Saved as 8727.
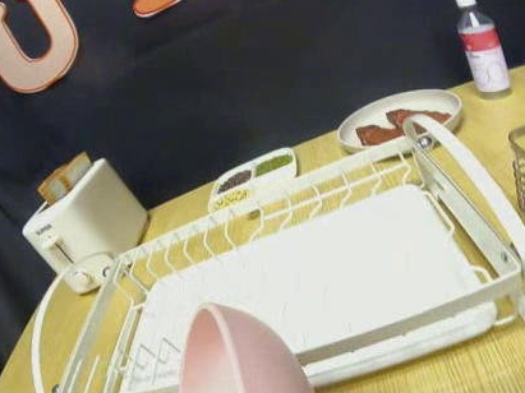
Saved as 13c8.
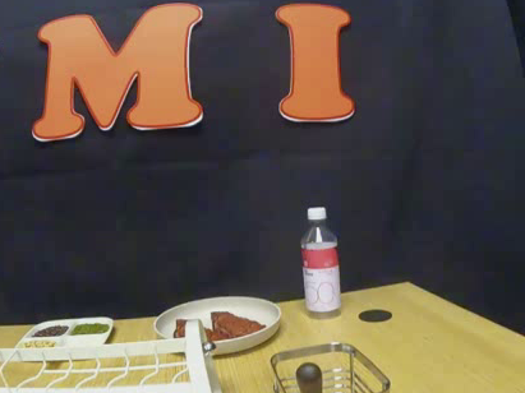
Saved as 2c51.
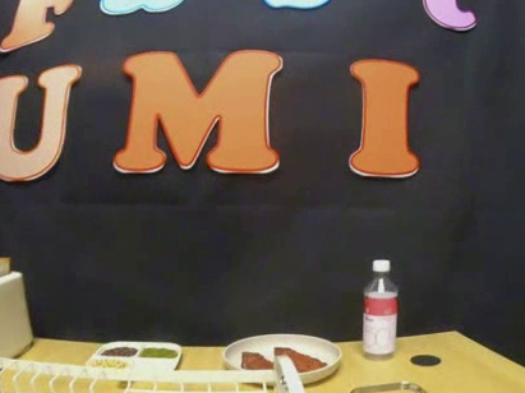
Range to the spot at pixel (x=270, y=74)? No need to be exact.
Roughly 33 inches.
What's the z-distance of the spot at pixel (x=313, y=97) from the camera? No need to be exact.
Roughly 33 inches.
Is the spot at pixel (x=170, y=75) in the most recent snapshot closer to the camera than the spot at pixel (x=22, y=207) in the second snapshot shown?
Nope.
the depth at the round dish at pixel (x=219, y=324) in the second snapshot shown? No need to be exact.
Roughly 24 inches.
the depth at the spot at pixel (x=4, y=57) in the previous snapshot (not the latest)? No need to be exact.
Roughly 28 inches.
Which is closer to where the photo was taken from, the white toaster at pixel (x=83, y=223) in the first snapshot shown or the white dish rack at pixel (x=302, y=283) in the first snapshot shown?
The white dish rack.
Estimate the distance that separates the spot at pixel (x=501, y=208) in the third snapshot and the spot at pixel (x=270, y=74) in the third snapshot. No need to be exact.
Roughly 24 inches.
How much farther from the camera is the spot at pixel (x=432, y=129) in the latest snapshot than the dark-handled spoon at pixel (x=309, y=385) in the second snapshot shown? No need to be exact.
23 inches.
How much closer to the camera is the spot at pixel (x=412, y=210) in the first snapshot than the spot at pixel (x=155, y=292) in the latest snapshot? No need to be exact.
15 inches.
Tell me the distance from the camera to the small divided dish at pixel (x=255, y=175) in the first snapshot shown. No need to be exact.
Roughly 28 inches.
